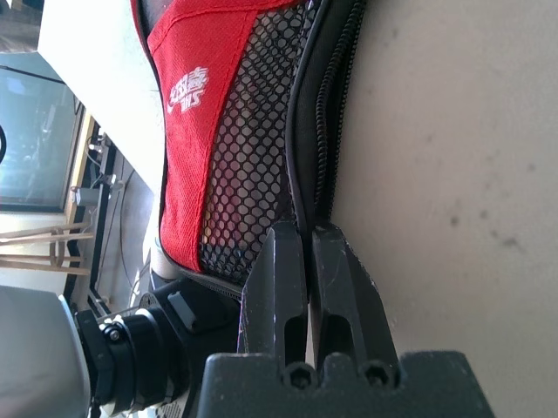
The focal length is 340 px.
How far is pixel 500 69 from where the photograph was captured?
91 millimetres

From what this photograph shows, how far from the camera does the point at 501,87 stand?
0.297 feet

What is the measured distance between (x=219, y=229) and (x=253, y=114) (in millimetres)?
45

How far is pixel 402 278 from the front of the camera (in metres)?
0.108

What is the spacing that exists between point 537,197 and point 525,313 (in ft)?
0.095

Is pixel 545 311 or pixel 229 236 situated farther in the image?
pixel 229 236

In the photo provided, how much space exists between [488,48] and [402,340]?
89mm

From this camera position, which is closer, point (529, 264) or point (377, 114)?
point (529, 264)

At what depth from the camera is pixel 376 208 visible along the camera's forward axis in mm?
116

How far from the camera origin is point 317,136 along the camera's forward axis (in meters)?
0.113

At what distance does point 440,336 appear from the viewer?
99 millimetres

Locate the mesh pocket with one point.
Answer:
[253, 165]

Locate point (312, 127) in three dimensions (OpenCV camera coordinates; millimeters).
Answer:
(13, -26, 112)

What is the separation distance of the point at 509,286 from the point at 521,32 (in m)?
0.066

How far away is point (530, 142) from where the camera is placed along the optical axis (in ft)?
0.280

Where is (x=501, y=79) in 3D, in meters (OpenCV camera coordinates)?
(0.061, -0.035, 0.091)

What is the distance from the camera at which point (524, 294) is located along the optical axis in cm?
8.4
